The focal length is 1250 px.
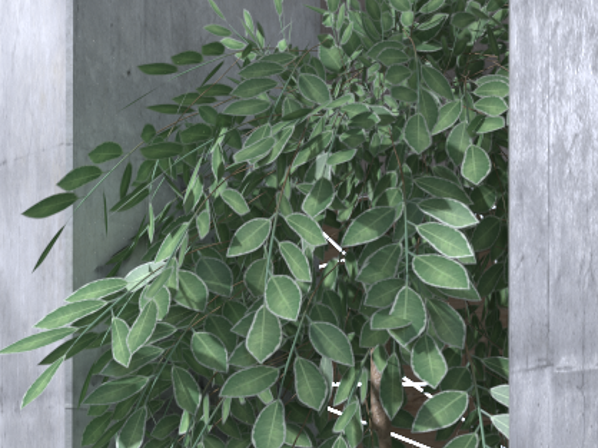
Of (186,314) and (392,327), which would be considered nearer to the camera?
(392,327)

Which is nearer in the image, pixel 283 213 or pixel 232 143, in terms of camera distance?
pixel 283 213

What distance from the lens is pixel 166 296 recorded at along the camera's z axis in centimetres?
143

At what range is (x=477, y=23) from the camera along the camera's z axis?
1631 millimetres

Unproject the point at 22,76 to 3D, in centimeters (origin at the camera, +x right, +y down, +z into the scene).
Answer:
(-40, -21, 190)

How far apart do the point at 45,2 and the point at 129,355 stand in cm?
67

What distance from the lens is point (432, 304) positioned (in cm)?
134

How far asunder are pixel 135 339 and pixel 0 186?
2.01 feet

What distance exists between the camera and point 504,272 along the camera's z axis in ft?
4.80

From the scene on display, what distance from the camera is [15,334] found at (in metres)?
1.83

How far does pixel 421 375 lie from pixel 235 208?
0.33 m

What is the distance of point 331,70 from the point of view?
1.70 meters

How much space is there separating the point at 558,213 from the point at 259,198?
607 millimetres

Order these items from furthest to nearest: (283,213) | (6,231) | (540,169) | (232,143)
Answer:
1. (6,231)
2. (232,143)
3. (283,213)
4. (540,169)

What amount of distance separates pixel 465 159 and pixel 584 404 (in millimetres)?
349

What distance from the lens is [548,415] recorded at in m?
1.15

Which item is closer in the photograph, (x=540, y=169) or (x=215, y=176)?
(x=540, y=169)

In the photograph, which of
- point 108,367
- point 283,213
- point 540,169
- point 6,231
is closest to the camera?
point 540,169

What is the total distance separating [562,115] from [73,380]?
83cm

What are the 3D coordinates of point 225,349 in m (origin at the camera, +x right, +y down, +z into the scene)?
(-0.09, 0.15, 1.46)

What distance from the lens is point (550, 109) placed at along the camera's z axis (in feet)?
3.98

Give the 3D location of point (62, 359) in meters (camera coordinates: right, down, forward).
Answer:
(-0.27, 0.15, 1.40)

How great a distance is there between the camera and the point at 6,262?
6.14 feet
